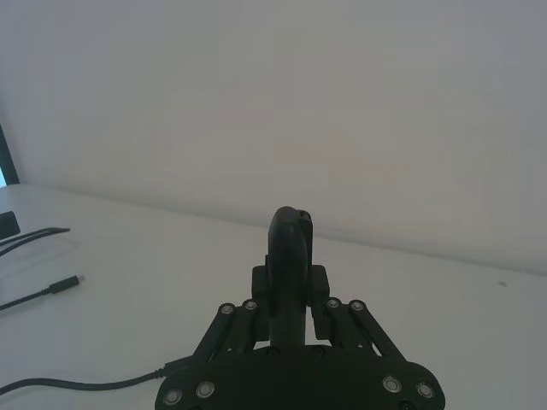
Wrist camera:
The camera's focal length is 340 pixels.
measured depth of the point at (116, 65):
54.0 cm.
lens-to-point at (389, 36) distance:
39.6 cm.
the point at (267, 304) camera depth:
15.3 cm.
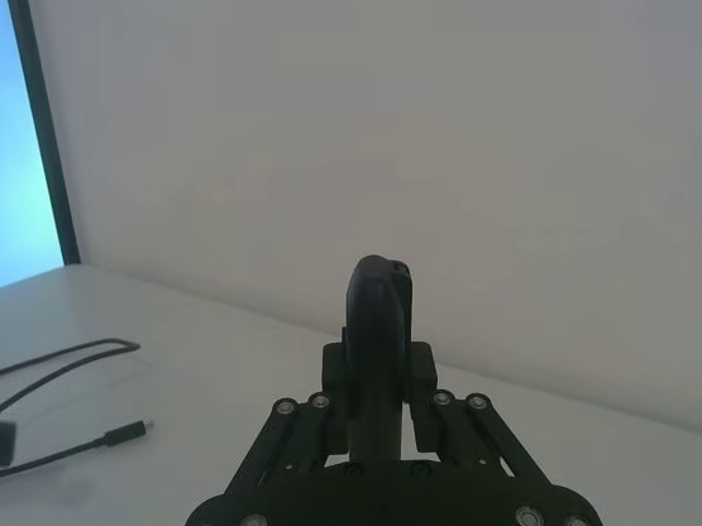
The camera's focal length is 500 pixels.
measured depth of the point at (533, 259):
44.5 cm.
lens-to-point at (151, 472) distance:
35.1 cm.
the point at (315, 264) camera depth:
56.6 cm.
